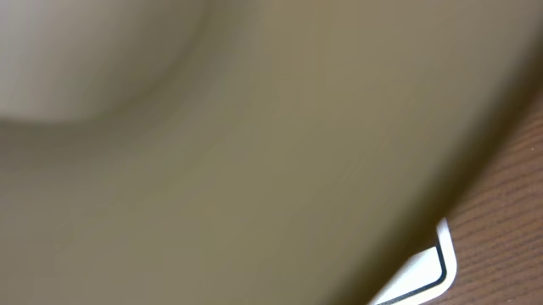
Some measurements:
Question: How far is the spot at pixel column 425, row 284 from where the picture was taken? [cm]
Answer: 10.4 cm or so.

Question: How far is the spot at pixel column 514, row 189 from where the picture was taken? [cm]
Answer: 11.9 cm or so.

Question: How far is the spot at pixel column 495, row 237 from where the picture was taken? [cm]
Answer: 12.0 cm or so.

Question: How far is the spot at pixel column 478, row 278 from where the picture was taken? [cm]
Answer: 12.1 cm or so.

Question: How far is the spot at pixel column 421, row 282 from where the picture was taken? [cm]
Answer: 10.3 cm or so.

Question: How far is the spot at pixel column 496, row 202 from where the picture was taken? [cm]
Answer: 11.9 cm or so.

